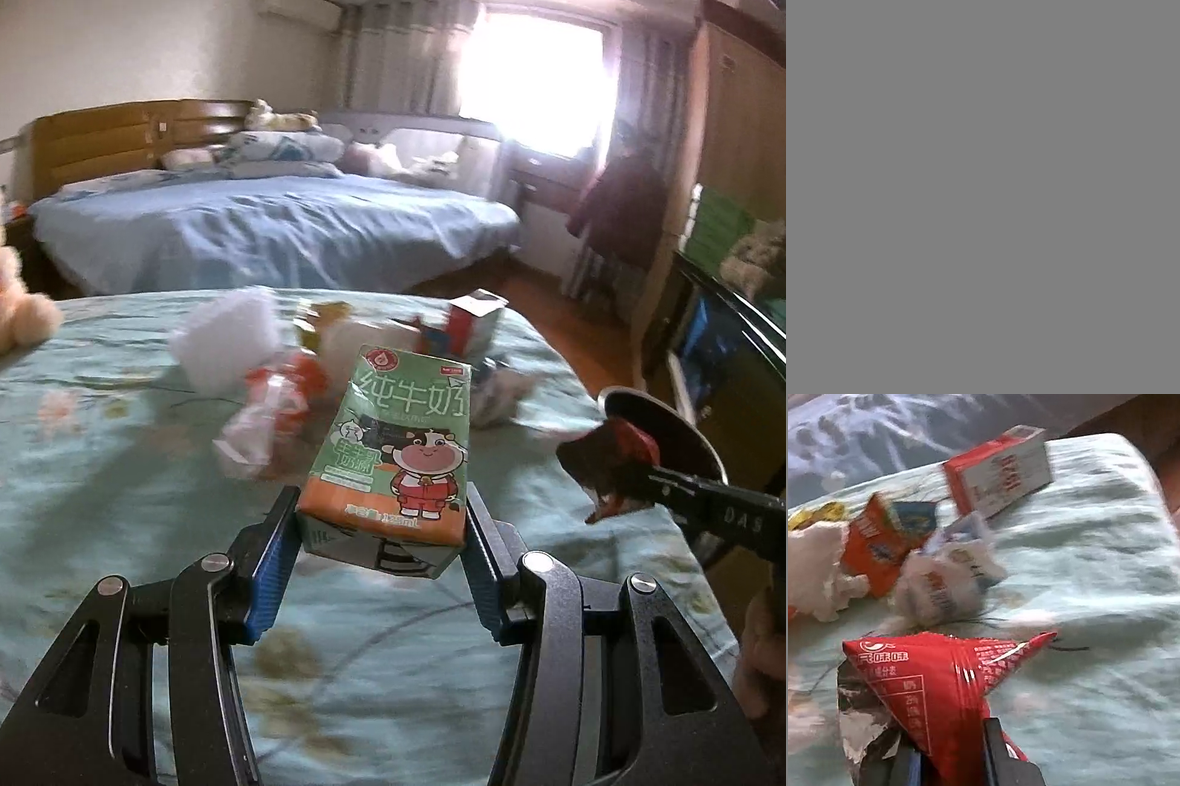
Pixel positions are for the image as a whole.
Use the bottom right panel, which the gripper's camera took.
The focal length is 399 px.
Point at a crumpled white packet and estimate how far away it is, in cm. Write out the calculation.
Position in the image: (946, 583)
Endpoints: (891, 602), (994, 555)
Size in the image = √((994 − 891)² + (602 − 555)²) = 113 px
Physical size ≈ 6.3 cm
Distance from the camera = focal length × physical size / size in the image = 399 × 6.3 / 113 = 22.2 cm
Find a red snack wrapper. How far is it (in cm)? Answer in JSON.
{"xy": [939, 693], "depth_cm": 10.5}
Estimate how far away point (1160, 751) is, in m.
0.137
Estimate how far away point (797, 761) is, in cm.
19.7
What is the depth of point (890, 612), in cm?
25.9
